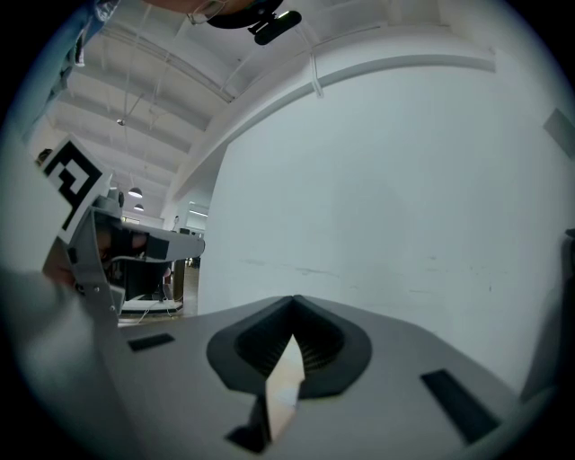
The camera sees point [318, 227] at a depth of 471 mm.
The camera sees point [219, 198] at a depth of 1003 mm.
The camera sees point [350, 278] at a depth of 374 mm.
The camera sees point [294, 303] at a depth of 98 mm.
The camera sees point [304, 148] at a depth of 592 mm.
The camera sees point [269, 203] at a depth of 642 mm.
The direct distance between point [269, 203] and point [318, 227] works out to 286 mm.
